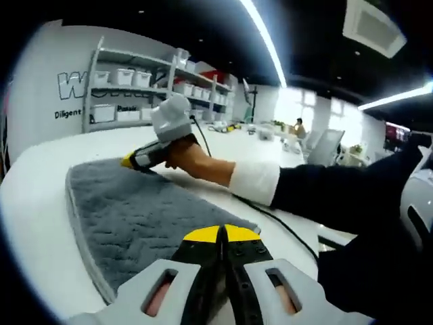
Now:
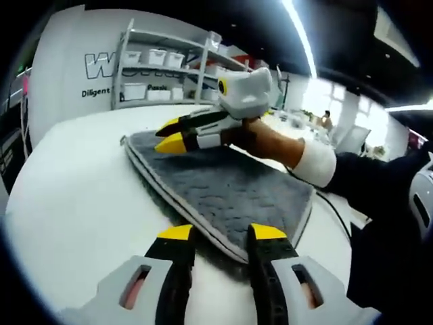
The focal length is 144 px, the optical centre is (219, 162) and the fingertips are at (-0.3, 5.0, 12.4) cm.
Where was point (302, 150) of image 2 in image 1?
[231, 169]
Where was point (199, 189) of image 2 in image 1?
[104, 234]
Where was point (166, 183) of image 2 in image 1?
[80, 225]
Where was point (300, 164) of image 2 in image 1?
[233, 184]
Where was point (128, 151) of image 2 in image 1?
[66, 184]
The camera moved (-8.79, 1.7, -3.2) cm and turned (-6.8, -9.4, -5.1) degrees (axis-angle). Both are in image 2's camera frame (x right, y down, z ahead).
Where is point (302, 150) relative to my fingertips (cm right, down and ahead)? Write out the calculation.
In image 1: (231, 169)
Lens distortion: too large to triangulate
Depth by eye ~ 23.7 cm
Right of the camera ~ 15.5 cm
Down from the camera ~ -2.2 cm
Offset = (right, down, depth) - fingertips = (15.5, -2.2, 23.7) - (-0.3, 5.0, 12.4) = (15.8, -7.2, 11.3) cm
Is that point where the fingertips would close? no
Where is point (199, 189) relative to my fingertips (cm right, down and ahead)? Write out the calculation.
In image 1: (104, 234)
Lens distortion: too large to triangulate
Depth by eye ~ 16.2 cm
Right of the camera = (x - centre x) * depth / focal length = (199 - 219) * 16.2 / 144 = -2.2 cm
Down from the camera = (y - centre y) * depth / focal length = (189 - 162) * 16.2 / 144 = 3.0 cm
Offset = (right, down, depth) - fingertips = (-2.2, 3.0, 16.2) - (-0.3, 5.0, 12.4) = (-1.9, -2.0, 3.8) cm
Is that point where the fingertips would close? no
